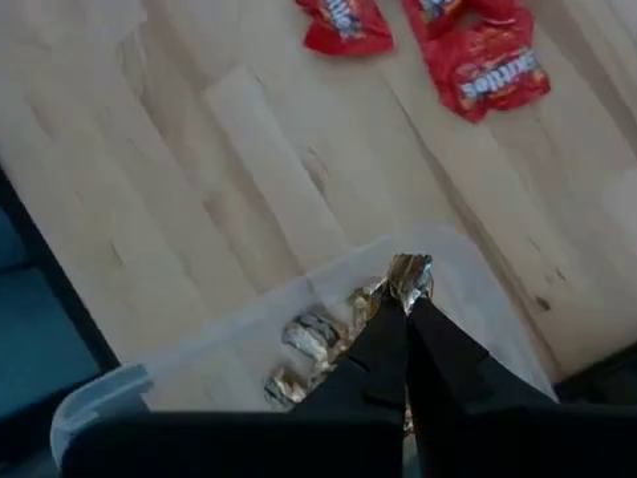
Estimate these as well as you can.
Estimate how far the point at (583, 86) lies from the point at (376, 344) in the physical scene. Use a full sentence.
From the point at (376, 344) to the point at (583, 86) it is 32.4 cm.
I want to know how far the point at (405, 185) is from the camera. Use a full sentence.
The estimated depth of the point at (405, 185) from the camera is 34.0 cm.
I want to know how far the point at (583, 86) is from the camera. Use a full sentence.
The point at (583, 86) appears at a camera distance of 30.6 cm.
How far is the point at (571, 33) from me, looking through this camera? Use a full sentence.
From the viewpoint of this photo, the point at (571, 33) is 30.5 cm away.
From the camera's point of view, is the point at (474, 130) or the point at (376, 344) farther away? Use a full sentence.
Between the point at (376, 344) and the point at (474, 130), the more distant from the lens is the point at (474, 130).
